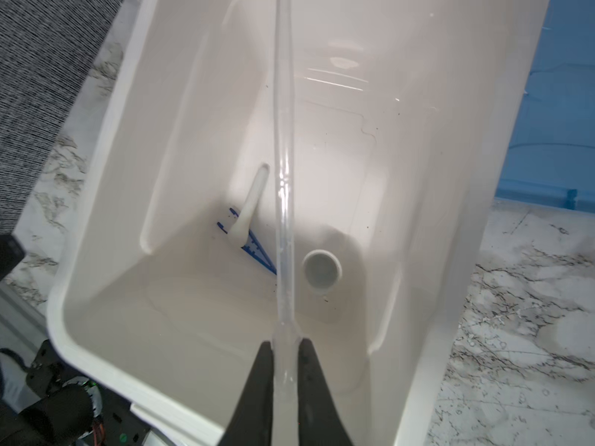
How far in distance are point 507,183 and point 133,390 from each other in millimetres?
377

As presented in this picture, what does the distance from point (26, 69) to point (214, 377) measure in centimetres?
51.8

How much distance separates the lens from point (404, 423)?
127mm

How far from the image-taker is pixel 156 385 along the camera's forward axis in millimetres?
152

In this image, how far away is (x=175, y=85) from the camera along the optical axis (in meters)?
0.19

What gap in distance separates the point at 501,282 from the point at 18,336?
65.4cm

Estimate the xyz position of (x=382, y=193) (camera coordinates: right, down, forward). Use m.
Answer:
(0.100, -0.034, 0.302)

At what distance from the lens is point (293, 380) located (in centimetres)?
10.6

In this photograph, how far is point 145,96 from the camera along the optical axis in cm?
16.9

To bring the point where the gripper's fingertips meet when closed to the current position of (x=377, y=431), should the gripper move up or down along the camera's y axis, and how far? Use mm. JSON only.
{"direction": "down", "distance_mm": 62}

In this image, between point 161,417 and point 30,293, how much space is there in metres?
0.40

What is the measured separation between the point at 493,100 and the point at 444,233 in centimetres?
6.7

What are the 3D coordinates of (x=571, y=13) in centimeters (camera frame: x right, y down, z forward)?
(29.3, -21.1, 28.1)

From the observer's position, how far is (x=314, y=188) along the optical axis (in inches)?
12.31

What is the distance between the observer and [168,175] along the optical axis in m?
0.21

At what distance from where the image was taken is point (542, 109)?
11.03 inches

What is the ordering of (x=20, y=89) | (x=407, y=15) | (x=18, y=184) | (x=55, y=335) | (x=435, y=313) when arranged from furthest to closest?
1. (x=18, y=184)
2. (x=20, y=89)
3. (x=407, y=15)
4. (x=55, y=335)
5. (x=435, y=313)

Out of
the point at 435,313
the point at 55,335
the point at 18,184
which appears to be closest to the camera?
the point at 435,313

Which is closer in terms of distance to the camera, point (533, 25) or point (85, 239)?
point (533, 25)

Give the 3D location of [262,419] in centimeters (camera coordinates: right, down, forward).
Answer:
(-0.9, 4.5, 6.3)

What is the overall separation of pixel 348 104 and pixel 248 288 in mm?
252

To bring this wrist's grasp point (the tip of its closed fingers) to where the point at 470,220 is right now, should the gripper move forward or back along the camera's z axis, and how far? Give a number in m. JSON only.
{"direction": "forward", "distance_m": 0.034}

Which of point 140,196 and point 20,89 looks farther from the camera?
point 20,89

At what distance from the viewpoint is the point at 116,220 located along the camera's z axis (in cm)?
17.8

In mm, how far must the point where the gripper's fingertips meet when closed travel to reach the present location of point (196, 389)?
103

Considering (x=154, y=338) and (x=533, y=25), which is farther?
(x=154, y=338)

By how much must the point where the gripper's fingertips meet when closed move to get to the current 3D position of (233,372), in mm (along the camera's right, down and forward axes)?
(-41, 56, 90)
